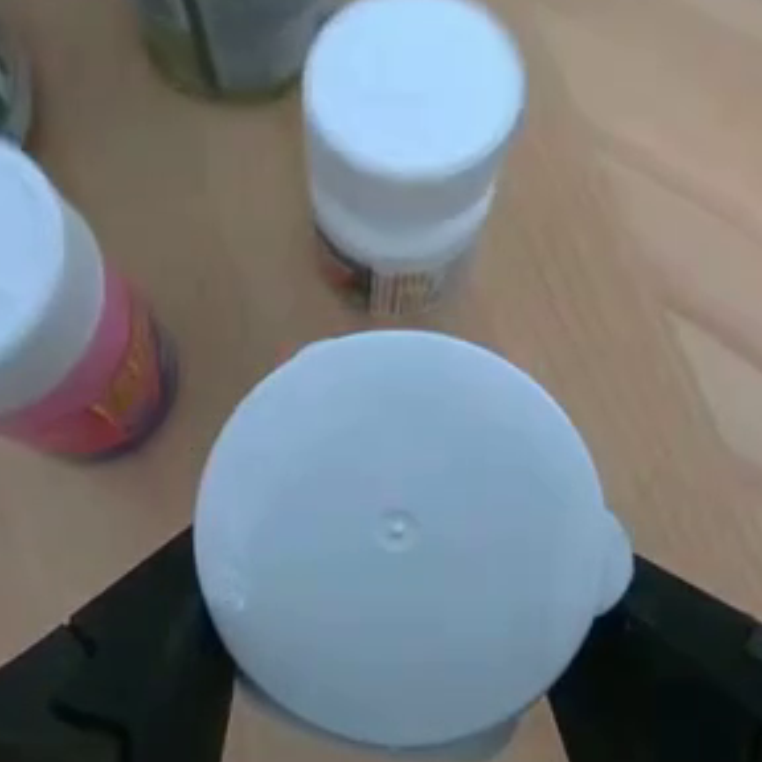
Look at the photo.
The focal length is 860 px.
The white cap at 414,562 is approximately 3.8cm in width.
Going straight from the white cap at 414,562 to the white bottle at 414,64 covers 8.3cm.
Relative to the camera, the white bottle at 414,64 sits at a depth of 12.9cm.
